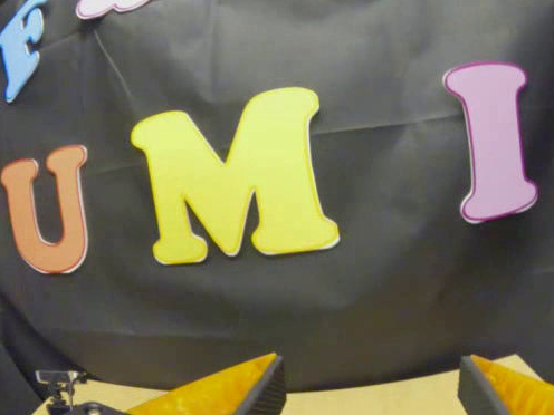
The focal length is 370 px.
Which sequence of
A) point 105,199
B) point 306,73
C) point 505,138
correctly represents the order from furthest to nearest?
point 105,199, point 306,73, point 505,138

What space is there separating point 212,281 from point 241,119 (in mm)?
332

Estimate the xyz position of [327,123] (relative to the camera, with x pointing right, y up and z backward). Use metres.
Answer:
(0.083, 0.165, -0.601)

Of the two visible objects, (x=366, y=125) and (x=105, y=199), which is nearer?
(x=366, y=125)

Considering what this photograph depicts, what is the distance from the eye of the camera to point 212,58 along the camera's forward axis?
2.105 feet

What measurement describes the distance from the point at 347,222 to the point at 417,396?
1.314 feet

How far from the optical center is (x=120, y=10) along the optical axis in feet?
2.164

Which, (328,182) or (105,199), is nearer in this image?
(328,182)

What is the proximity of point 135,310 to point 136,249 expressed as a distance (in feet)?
0.481

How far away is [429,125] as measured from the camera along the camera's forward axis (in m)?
0.557

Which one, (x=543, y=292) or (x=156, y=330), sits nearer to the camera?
(x=543, y=292)

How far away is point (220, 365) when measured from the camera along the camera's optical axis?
66.3 cm

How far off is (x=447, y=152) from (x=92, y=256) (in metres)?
0.742

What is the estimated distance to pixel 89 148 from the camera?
27.01 inches

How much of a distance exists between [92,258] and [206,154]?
0.363m

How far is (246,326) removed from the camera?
2.083ft

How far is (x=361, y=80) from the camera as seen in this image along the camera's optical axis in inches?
23.34

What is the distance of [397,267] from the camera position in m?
0.577

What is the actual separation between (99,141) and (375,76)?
570 mm

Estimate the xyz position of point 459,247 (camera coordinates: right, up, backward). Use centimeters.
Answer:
(31.1, -8.0, -55.8)

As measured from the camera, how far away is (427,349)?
604 mm

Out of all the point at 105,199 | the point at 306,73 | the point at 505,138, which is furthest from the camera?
the point at 105,199

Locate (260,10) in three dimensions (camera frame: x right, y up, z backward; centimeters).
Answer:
(-6.1, 44.7, -63.2)
